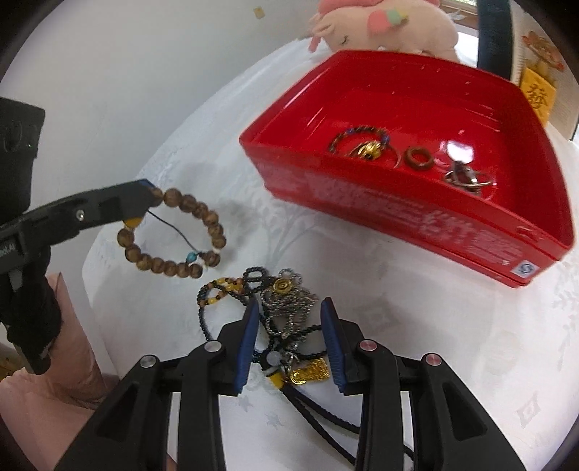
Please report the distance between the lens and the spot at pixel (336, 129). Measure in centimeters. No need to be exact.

~22 cm

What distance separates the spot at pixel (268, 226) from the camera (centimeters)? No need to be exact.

~19 cm

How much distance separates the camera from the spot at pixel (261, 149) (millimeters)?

~144 mm

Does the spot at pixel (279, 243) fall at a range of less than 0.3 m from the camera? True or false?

true

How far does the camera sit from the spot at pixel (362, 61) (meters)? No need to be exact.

~0.21 m

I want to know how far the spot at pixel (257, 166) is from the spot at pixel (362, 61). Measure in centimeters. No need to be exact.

~22 cm

